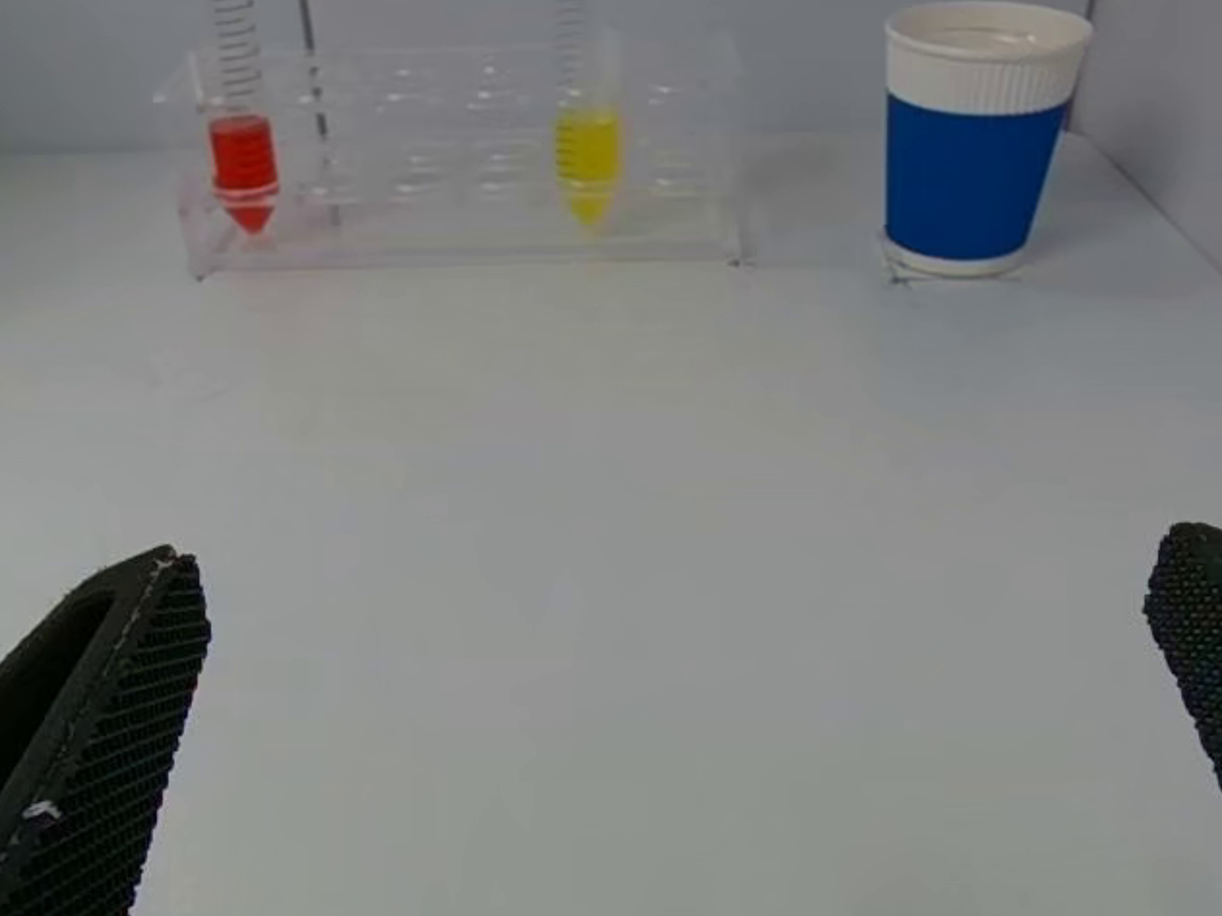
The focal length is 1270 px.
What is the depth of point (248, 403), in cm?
45.5
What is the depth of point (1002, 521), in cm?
38.3
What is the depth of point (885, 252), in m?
0.531
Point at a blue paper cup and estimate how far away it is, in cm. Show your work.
Location: (971, 163)
Edge pixels: (985, 274), (990, 3)
Size in pixels = sqrt((990 - 985)^2 + (274 - 3)^2) = 271 px
True size ≈ 11.1 cm
Depth = focal length * true size / size in pixels = 1270 * 11.1 / 271 = 52.0 cm
